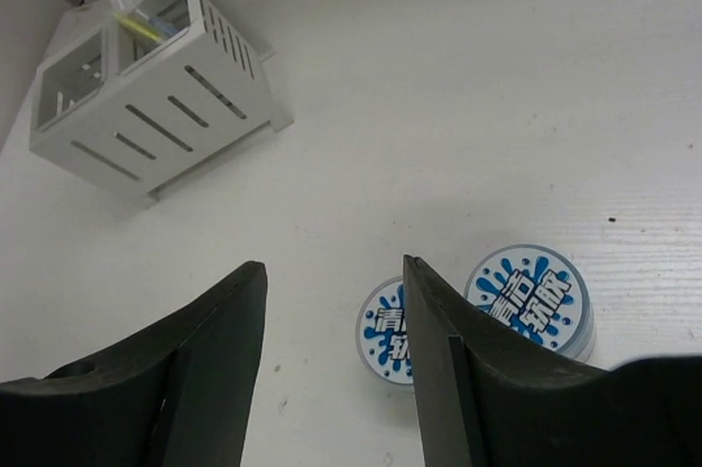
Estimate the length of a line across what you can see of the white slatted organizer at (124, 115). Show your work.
Actual span: about 21.5 cm
Edge pixels: (61, 166), (253, 30)
Apparent span = sqrt((253 - 61)^2 + (166 - 30)^2) = 235 px
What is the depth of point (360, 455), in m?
0.34
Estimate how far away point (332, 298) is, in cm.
39.5
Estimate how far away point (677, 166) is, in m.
0.33
